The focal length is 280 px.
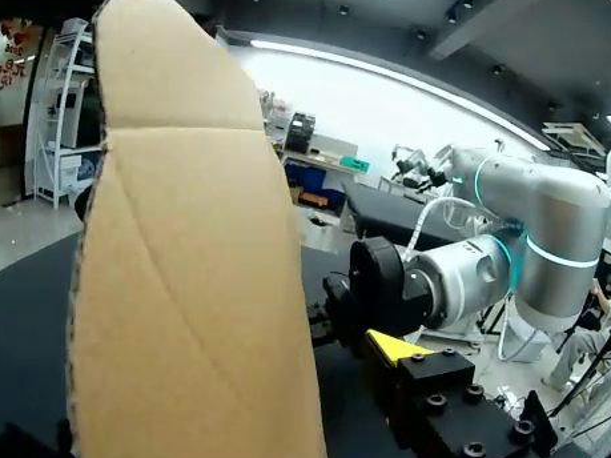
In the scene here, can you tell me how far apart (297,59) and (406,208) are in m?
3.971

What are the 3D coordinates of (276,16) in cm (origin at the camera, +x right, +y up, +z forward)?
(-45.8, 357.2, 372.4)

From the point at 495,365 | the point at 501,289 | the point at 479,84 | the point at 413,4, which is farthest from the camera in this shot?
the point at 479,84

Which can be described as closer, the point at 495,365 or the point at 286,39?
the point at 495,365

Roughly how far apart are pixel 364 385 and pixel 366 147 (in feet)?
15.560

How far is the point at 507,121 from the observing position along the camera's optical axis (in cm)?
407.5

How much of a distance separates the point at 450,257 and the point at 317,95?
15.912 ft

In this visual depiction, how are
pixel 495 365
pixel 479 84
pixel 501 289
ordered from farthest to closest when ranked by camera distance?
pixel 479 84, pixel 495 365, pixel 501 289

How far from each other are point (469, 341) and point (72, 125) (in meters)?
4.010

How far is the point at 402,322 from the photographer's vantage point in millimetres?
264

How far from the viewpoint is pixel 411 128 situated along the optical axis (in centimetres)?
449.9

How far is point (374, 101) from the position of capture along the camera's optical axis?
446.0 cm

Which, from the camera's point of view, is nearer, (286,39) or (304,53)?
(286,39)

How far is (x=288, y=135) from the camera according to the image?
436.1 centimetres

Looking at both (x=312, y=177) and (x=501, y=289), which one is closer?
(x=501, y=289)

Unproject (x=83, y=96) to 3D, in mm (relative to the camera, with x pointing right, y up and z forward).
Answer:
(-2189, 1334, 1906)

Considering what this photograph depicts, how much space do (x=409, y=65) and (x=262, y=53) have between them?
2601 mm

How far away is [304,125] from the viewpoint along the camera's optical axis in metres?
4.329

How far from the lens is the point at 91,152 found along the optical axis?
94.97 inches

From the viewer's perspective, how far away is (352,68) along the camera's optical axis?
4.336 metres

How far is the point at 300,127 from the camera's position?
4.325m

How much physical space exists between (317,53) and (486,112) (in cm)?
331.2

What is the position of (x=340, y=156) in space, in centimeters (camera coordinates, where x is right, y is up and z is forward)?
(59.2, 123.6, 466.0)
